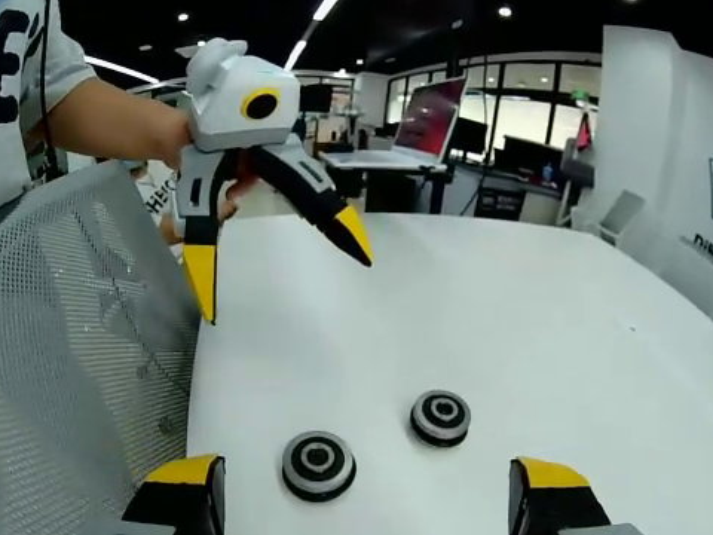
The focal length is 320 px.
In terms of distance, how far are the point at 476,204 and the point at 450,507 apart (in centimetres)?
221.6

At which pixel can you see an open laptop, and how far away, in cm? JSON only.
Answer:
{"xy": [428, 118], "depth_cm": 77.1}

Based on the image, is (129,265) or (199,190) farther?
(129,265)

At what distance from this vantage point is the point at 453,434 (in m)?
0.177

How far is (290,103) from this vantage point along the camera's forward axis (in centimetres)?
20.3

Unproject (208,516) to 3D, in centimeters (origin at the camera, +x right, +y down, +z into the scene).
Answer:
(-4.4, 7.0, 6.2)

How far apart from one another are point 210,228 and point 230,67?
112 millimetres

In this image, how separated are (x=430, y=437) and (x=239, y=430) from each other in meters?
0.130

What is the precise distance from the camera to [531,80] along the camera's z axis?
3.050 meters

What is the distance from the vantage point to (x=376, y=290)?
0.374 m

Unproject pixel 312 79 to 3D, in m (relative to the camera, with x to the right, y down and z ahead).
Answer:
(-0.786, -3.357, 4.844)

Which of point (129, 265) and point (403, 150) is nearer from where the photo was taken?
point (129, 265)

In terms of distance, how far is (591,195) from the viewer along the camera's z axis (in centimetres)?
196.5

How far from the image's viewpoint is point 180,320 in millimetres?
287

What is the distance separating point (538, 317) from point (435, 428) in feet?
0.856

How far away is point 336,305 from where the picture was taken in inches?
13.27

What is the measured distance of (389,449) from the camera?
0.602 feet

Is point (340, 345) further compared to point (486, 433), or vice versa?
point (340, 345)
